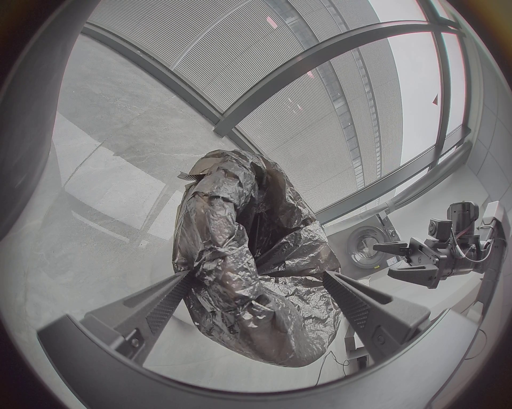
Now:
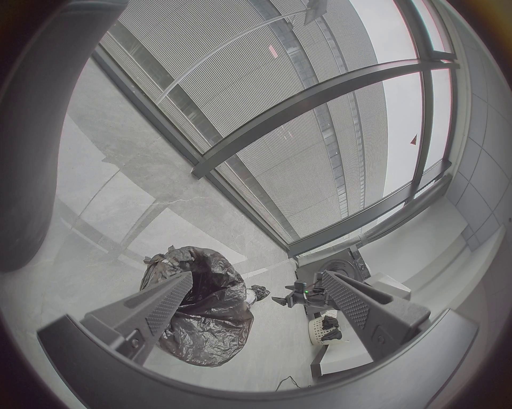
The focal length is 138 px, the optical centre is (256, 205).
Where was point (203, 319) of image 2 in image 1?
[276, 277]
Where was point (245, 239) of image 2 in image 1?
hidden
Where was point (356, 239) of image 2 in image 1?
[383, 205]
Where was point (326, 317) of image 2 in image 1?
hidden
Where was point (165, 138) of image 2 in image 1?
[180, 97]
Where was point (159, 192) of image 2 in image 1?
[182, 144]
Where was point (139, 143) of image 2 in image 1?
[153, 98]
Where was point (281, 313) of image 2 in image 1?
hidden
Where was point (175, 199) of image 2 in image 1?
[200, 152]
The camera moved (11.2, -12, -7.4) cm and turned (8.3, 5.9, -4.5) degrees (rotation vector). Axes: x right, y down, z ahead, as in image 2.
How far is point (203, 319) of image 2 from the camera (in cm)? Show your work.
Match in image 1: (276, 277)
Lens distortion: too large to triangulate
Depth ≈ 22.8 cm
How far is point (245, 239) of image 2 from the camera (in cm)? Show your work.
Match in image 1: hidden, so can't triangulate
Depth ≈ 94.8 cm
